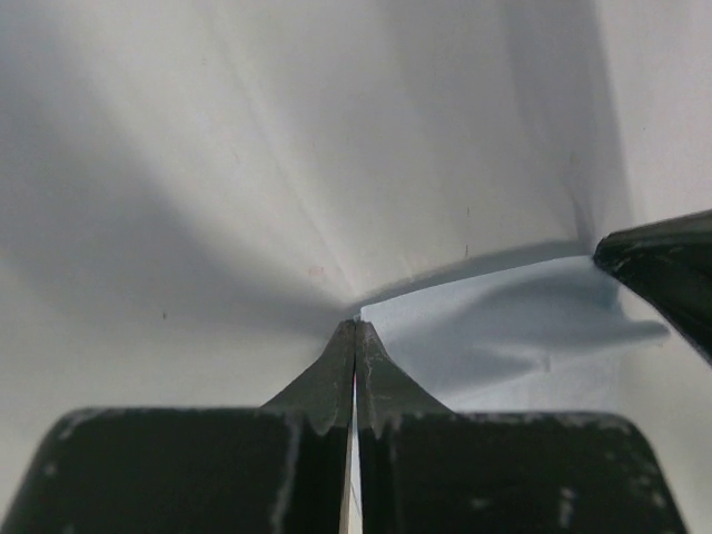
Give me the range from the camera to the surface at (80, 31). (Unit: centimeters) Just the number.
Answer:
10.4
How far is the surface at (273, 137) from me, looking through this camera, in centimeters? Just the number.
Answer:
12.5
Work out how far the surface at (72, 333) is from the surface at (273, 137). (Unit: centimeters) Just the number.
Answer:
7.9
